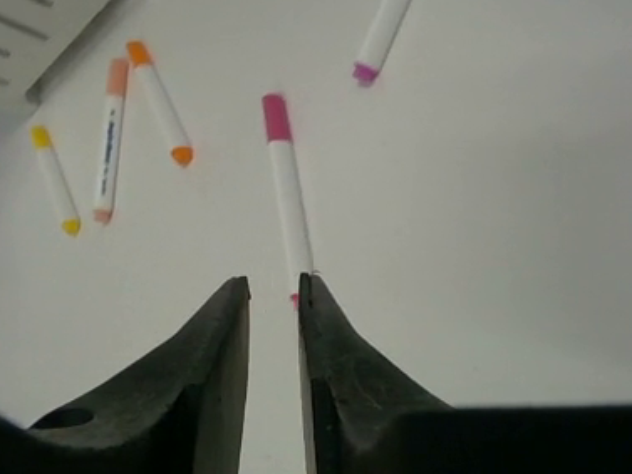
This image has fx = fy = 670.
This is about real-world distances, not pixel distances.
The direct distance between the spot at pixel [10, 362] and the spot at pixel [631, 176] works out to 0.454 m.
The direct distance between the spot at pixel [361, 374] and the spot at pixel [243, 166] works out to 0.296 m.
The direct distance between the spot at pixel [37, 290] and the spot at pixel [98, 255] works out to 0.080 m.
From the lens, the spot at pixel [237, 357] is about 0.118 m away.
Of the spot at pixel [37, 290] and the spot at pixel [631, 176], the camera is closer to the spot at pixel [631, 176].
From the viewpoint of this photo, the spot at pixel [10, 362] is 0.506 m away.
From the lens, the spot at pixel [243, 166] is about 0.376 m away.
Of the spot at pixel [361, 374] and the spot at pixel [98, 255], nearest the camera position is the spot at pixel [361, 374].
